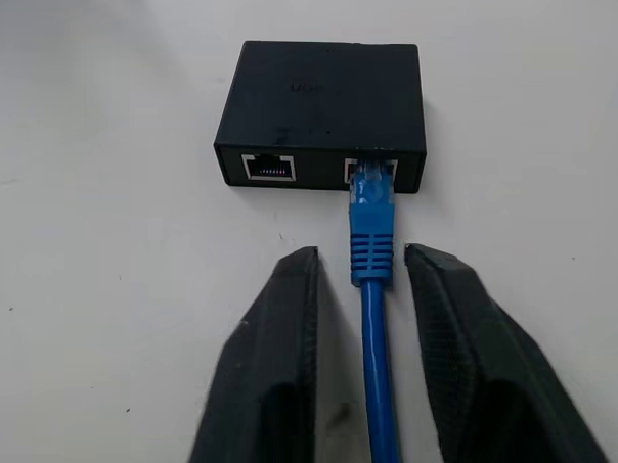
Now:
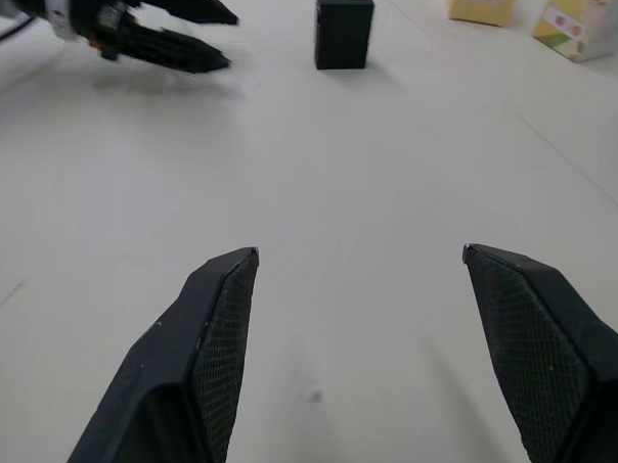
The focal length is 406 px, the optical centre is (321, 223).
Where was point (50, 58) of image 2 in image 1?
out of view
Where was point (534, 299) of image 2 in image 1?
on the gripper
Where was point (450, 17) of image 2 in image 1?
out of view
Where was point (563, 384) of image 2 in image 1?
on the gripper
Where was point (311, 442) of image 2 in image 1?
out of view
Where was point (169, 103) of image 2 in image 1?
out of view
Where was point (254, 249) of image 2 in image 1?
on the gripper
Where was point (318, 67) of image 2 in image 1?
out of view
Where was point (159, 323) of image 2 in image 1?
on the gripper
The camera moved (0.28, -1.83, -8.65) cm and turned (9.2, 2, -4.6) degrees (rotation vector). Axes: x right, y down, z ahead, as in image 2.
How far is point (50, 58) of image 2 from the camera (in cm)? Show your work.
Same point in image 1: out of view, so can't triangulate
Estimated depth ≈ 32.6 cm
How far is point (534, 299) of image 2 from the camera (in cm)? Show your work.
Same point in image 1: it moves with the camera, so can't triangulate
Estimated depth ≈ 7.0 cm
